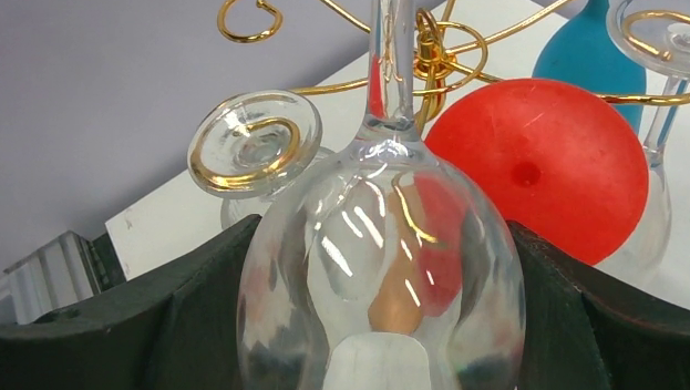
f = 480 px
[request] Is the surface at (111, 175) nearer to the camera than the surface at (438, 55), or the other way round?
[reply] The surface at (438, 55)
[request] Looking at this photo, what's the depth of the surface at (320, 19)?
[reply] 683 mm
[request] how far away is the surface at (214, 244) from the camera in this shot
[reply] 122 mm
